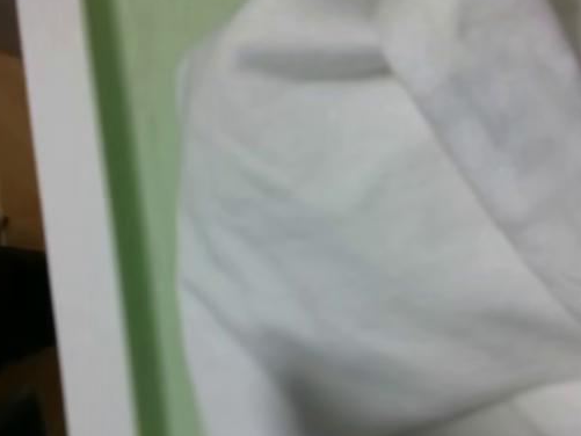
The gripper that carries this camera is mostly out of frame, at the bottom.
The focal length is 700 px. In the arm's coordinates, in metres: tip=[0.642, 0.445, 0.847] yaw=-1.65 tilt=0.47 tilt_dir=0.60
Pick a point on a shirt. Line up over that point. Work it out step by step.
Shirt: at (375, 277)
Spot straight below the gripper: (421, 338)
Error right in the picture ≈ -0.016 m
Error up in the picture ≈ 0.020 m
Picture right, in the arm's axes = (cos(yaw), sin(yaw)) = (cos(-1.65), sin(-1.65)) = (-0.079, -0.997)
Picture up, in the arm's axes = (-sin(yaw), cos(yaw)) = (0.997, -0.079)
Move = error right * picture right + error up * picture up = -0.016 * (-0.079, -0.997) + 0.020 * (0.997, -0.079) = (0.021, 0.014) m
Goal = tip + move = (0.642, 0.445) + (0.021, 0.014) = (0.663, 0.459) m
Distance to move = sqrt(0.021^2 + 0.014^2) = 0.025 m
Lined up already (within 0.02 m)? 0.025 >= 0.02, so no
